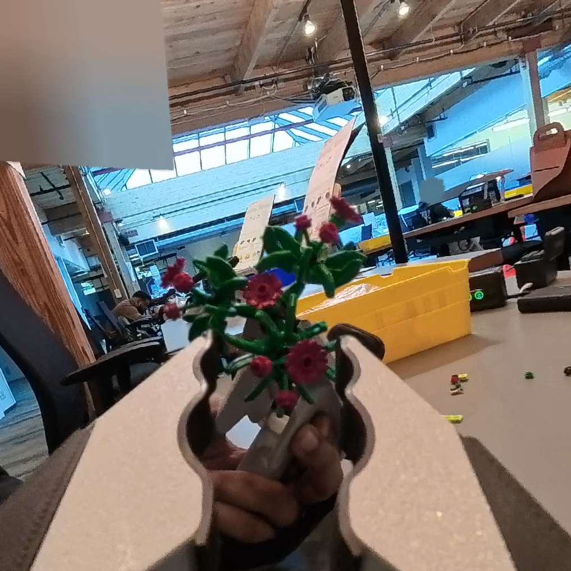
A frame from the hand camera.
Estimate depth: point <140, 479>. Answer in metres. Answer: 0.075
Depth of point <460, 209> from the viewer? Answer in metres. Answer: 3.791
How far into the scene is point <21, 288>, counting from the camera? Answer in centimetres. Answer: 180.8
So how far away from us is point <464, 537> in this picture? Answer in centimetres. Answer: 6.5
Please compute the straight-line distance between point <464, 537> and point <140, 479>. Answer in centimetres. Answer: 5.6
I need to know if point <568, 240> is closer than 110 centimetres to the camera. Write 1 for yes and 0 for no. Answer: 0
